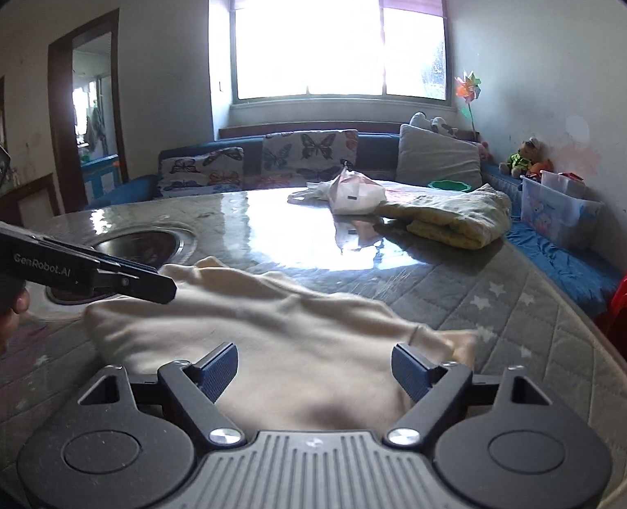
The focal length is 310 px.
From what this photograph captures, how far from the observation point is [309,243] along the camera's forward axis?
402 millimetres

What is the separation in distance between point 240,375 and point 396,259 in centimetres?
24.0

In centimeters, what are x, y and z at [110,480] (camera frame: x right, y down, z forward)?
(-3.6, 3.9, 3.3)

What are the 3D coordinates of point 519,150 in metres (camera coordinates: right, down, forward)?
(1.258, -0.658, 1.485)

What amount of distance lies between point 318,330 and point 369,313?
0.132 ft

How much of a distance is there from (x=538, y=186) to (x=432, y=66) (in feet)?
6.407

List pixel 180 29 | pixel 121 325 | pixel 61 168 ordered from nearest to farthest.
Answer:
pixel 121 325 → pixel 180 29 → pixel 61 168

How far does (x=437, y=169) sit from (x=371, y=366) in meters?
1.879

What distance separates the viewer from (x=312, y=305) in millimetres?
235

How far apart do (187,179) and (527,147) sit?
2166mm

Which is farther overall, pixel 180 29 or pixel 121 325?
pixel 180 29

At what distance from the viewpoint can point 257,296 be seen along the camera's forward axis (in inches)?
9.90

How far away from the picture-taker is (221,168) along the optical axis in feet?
6.153

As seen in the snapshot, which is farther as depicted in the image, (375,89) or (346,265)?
(375,89)

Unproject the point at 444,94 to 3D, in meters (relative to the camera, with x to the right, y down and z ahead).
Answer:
(1.273, -1.588, 2.508)

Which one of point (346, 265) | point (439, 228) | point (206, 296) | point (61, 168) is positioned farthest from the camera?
point (61, 168)

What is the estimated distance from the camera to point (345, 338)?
0.197 meters

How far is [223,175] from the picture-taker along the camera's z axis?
1.881 metres

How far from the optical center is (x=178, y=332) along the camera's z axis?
8.10 inches

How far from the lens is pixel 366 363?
0.170 meters

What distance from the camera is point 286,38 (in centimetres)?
231.9

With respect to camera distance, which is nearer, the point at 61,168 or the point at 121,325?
the point at 121,325

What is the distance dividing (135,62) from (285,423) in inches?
102.81
